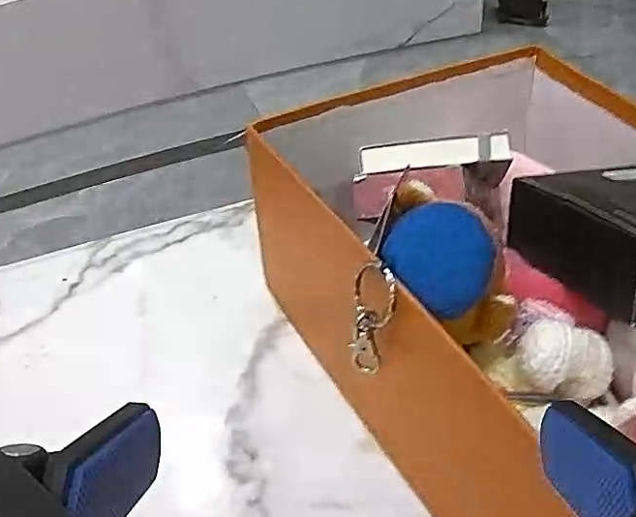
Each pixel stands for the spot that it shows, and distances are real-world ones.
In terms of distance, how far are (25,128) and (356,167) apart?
1.17 meters

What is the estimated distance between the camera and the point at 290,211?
0.37 metres

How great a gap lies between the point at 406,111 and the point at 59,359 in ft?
0.86

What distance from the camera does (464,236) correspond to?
0.29m

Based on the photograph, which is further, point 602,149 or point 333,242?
point 602,149

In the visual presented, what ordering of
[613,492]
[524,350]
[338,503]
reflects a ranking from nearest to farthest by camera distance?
[613,492]
[524,350]
[338,503]

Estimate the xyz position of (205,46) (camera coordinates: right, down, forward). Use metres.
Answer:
(-0.234, -0.435, 1.439)

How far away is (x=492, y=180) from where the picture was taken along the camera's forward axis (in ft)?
1.20

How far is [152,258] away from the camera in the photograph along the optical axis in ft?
1.63

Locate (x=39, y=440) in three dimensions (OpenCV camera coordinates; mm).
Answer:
(-160, 104, 385)

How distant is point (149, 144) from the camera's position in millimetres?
1356

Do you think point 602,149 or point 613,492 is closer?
point 613,492

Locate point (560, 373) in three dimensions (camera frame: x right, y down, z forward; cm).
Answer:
(10.7, 5.1, 30.6)

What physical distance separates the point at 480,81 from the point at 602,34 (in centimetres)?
145.0

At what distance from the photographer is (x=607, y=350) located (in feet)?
1.08

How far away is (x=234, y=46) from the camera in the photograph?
1.47m

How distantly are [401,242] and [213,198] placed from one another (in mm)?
950

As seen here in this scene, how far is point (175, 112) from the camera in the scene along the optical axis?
1.44 meters

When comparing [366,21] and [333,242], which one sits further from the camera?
[366,21]

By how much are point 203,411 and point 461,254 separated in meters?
0.18

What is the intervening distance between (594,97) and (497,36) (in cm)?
133.5

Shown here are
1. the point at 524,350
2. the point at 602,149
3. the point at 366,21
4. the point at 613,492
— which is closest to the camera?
the point at 613,492

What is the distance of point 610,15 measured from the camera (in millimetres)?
1756
